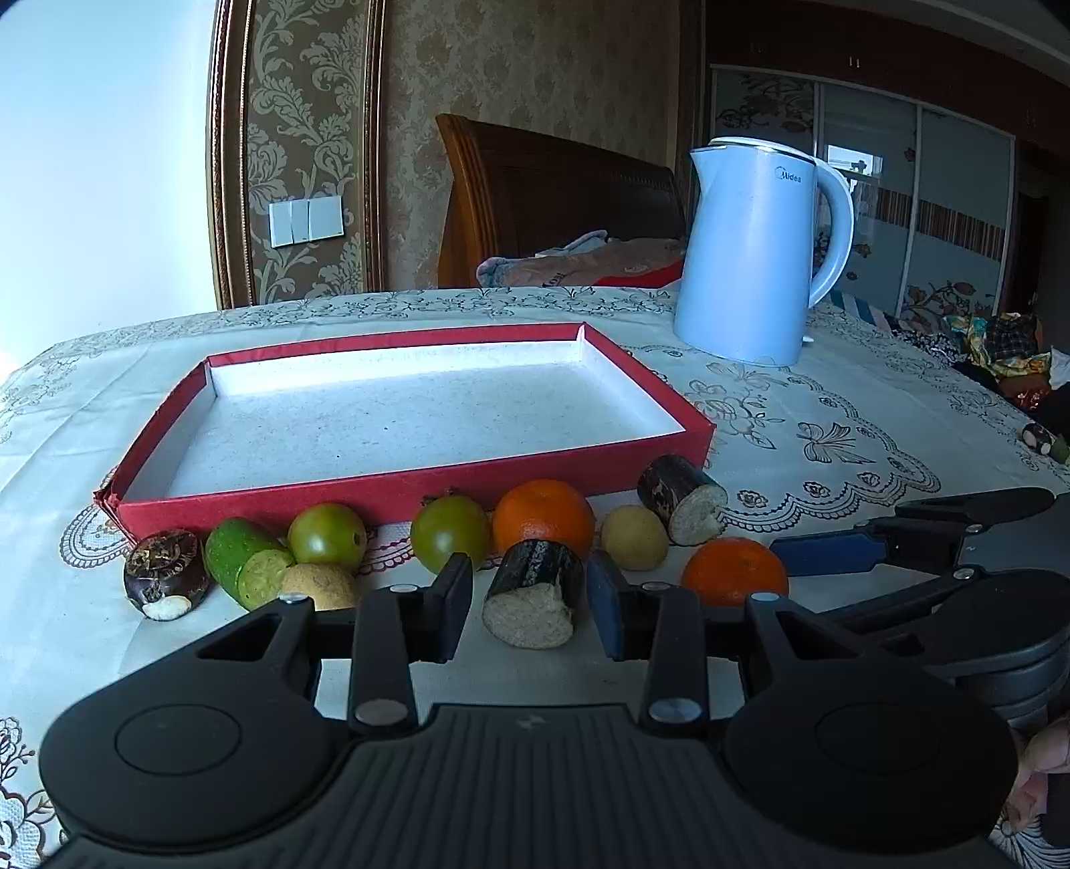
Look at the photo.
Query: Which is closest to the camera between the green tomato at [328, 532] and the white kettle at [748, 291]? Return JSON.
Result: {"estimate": "green tomato"}
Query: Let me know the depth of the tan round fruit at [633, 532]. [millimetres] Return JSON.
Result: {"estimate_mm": 208}
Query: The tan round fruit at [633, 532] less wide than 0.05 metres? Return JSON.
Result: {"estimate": true}
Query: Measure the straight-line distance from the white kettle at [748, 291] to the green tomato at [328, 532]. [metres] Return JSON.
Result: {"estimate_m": 0.442}
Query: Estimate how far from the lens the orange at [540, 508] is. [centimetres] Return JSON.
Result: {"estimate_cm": 20.1}
